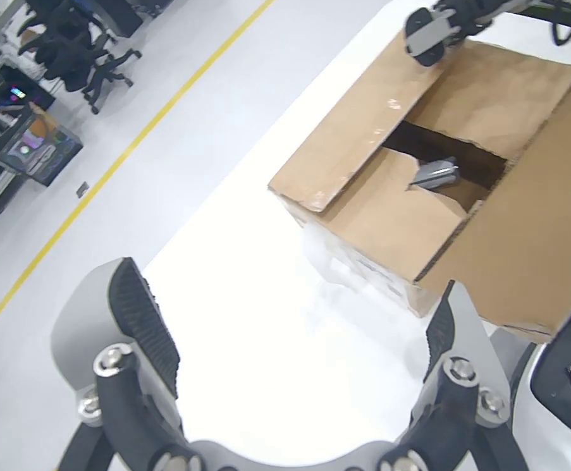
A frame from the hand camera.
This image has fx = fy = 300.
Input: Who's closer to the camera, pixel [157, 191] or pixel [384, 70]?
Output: pixel [384, 70]
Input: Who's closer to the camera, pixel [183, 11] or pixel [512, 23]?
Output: pixel [512, 23]
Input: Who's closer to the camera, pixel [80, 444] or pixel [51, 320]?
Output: pixel [80, 444]
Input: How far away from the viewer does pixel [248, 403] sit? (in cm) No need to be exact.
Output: approximately 46 cm
